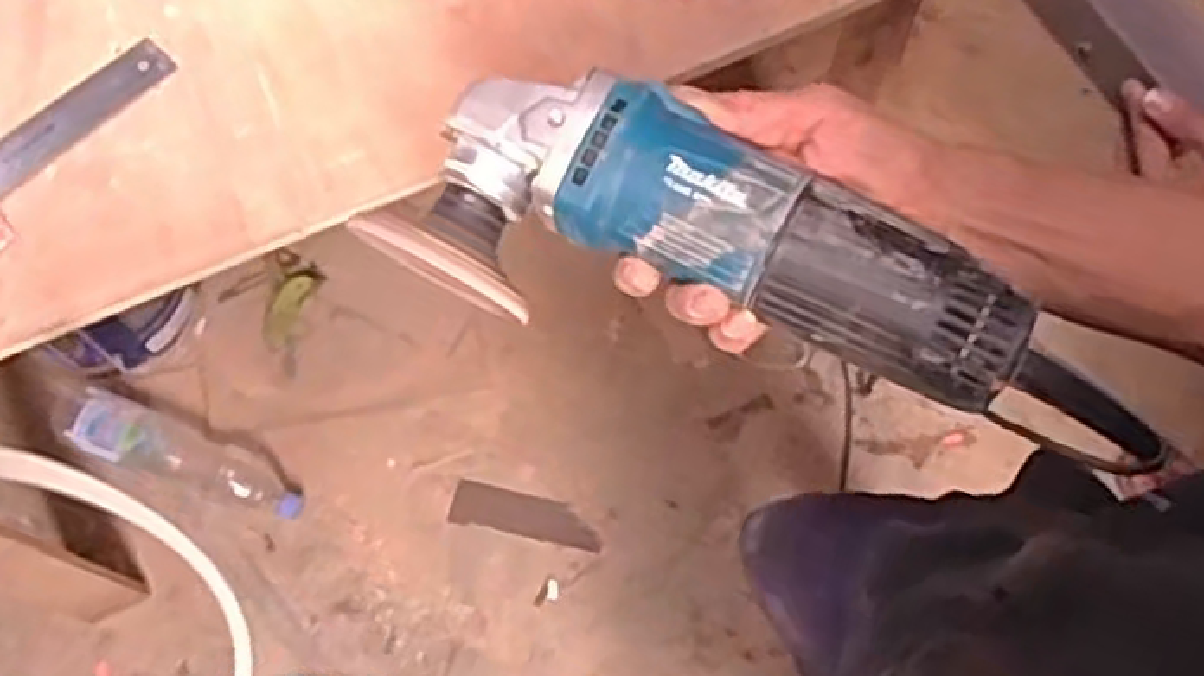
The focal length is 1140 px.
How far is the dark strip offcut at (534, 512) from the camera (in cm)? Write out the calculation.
Endpoints: (449, 505), (599, 538)
True span ≈ 20.1 cm
Apparent span = √((599 - 449)² + (538 - 505)²) = 154 px
Depth = focal length × true span / apparent span = 1140 × 20.1 / 154 = 148.8 cm
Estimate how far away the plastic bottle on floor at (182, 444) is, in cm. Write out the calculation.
Endpoints: (64, 423), (303, 497)
True span ≈ 32.7 cm
Apparent span = √((303 - 64)² + (497 - 423)²) = 250 px
Depth = focal length × true span / apparent span = 1140 × 32.7 / 250 = 149.1 cm
